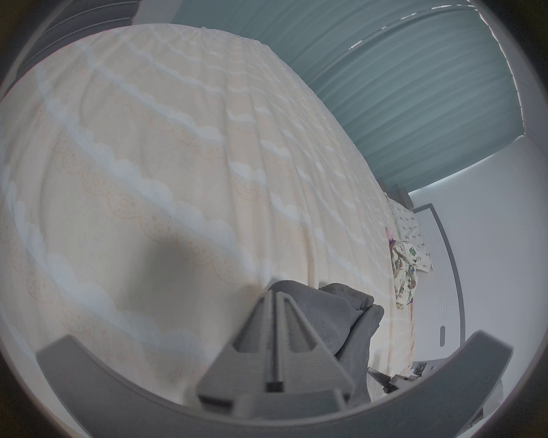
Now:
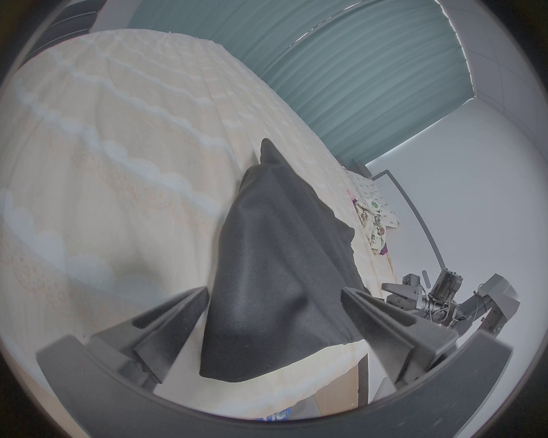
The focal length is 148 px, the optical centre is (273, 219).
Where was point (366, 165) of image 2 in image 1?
[409, 194]
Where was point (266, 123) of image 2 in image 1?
[304, 156]
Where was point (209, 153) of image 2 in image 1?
[188, 257]
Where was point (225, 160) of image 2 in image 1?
[215, 265]
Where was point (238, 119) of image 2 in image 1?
[260, 160]
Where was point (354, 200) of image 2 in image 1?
[392, 241]
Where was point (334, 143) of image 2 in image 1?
[379, 164]
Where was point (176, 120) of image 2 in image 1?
[144, 190]
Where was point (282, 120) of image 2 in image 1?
[327, 144]
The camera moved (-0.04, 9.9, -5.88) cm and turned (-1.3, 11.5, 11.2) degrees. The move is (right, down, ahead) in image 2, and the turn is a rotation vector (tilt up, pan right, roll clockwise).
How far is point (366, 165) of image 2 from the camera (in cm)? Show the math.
Same point in image 1: (409, 194)
Lens distortion: too large to triangulate
Depth by eye ≈ 171.4 cm
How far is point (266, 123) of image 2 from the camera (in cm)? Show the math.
Same point in image 1: (304, 156)
Lens distortion: too large to triangulate
Depth by eye ≈ 29.9 cm
